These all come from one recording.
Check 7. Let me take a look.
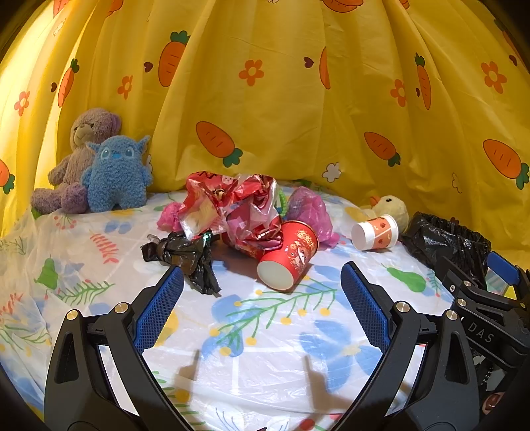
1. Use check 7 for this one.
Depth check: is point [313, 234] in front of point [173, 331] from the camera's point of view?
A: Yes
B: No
B
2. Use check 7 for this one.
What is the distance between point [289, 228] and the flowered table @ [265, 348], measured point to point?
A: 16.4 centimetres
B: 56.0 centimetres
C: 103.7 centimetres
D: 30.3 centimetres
A
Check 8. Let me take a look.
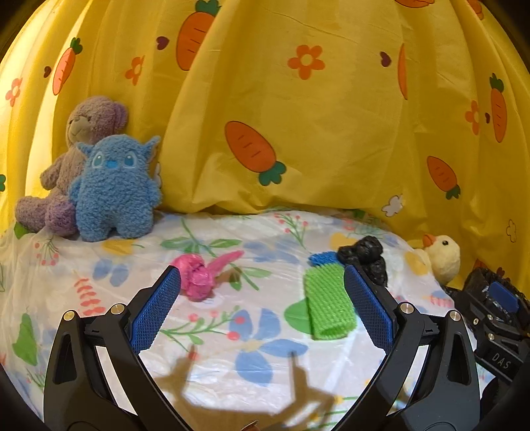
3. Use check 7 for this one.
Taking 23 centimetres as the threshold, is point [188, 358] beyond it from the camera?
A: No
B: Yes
A
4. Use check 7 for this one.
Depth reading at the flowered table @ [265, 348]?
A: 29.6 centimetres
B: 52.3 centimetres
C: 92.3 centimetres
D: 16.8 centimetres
D
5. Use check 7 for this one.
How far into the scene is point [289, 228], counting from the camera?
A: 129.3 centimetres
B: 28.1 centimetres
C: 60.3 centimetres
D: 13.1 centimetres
B
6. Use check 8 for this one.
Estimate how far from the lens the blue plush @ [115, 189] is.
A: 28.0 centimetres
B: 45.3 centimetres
A
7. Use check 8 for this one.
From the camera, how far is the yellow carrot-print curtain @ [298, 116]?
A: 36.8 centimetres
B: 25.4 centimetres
A
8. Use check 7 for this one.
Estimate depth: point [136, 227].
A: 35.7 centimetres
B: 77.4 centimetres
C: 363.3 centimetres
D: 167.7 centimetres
A
